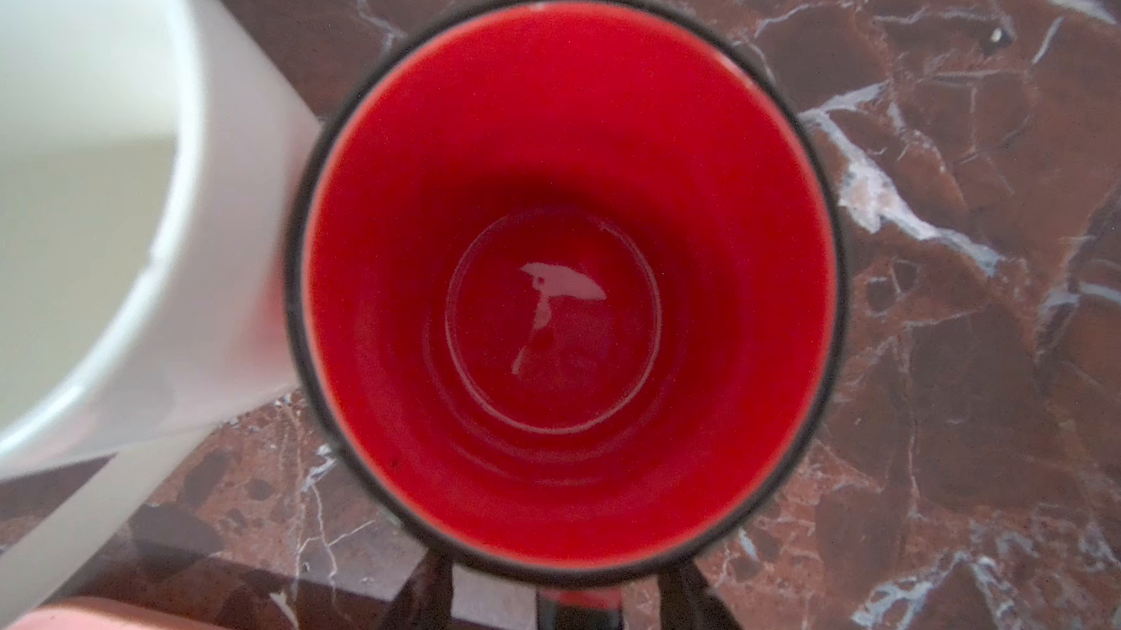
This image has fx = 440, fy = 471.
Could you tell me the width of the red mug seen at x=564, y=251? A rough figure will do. About 9 cm
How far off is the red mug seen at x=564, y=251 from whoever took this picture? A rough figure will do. About 14 cm
